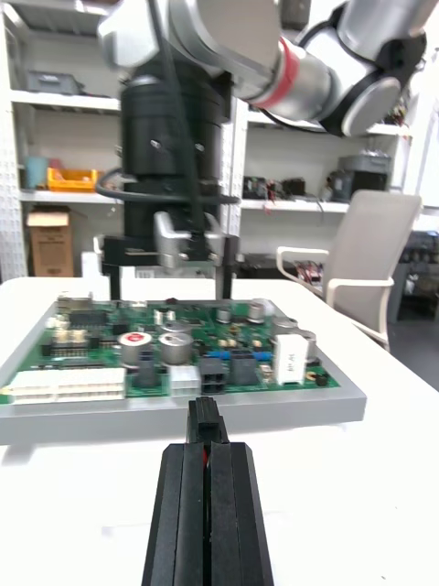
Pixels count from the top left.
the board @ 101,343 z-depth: 22.4 cm
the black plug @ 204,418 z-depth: 11.9 cm
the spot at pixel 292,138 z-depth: 275.8 cm
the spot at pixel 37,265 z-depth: 229.4 cm
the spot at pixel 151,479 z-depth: 17.5 cm
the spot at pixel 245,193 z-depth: 239.9 cm
